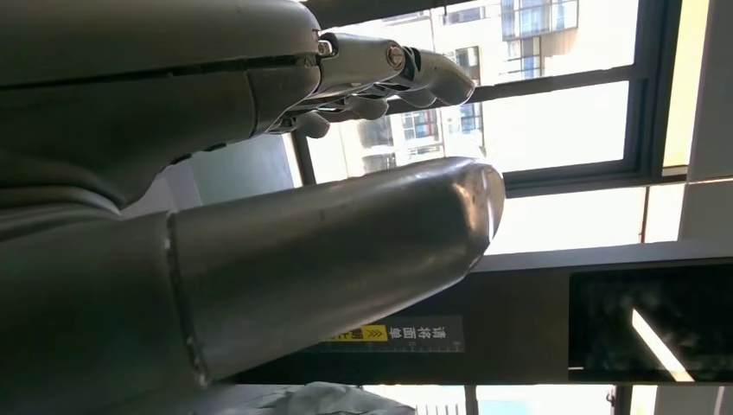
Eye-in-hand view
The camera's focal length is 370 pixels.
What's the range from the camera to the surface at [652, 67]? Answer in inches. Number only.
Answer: 74.4
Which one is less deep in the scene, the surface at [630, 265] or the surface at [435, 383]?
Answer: surface at [630, 265]
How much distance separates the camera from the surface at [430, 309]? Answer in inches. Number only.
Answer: 16.2
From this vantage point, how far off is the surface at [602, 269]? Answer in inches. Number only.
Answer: 14.0
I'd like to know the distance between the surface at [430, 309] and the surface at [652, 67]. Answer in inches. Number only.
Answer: 86.5
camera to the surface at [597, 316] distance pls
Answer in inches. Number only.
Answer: 14.6
